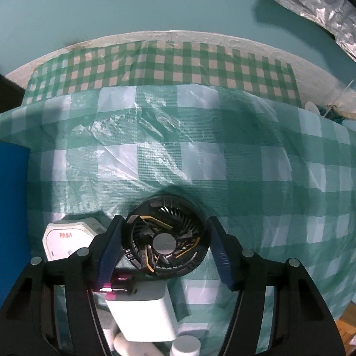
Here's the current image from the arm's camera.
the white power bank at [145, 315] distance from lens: 99 mm
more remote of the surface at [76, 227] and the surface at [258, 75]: The surface at [258, 75]
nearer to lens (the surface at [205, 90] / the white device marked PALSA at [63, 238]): The white device marked PALSA at [63, 238]
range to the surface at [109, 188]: 130 mm
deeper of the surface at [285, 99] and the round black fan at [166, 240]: The surface at [285, 99]
